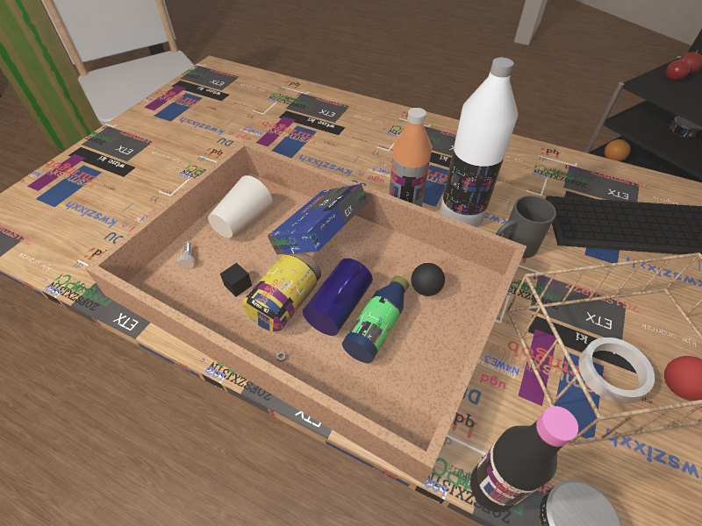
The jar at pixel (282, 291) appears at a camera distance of 66.5 cm.
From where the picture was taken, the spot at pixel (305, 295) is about 70.2 cm away.
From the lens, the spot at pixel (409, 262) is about 79.6 cm away.
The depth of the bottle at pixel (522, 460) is 42.6 cm.
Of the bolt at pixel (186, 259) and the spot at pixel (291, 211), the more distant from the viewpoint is the spot at pixel (291, 211).
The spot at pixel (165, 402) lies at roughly 137.0 cm from the camera.
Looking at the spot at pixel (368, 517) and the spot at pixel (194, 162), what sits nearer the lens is the spot at pixel (194, 162).
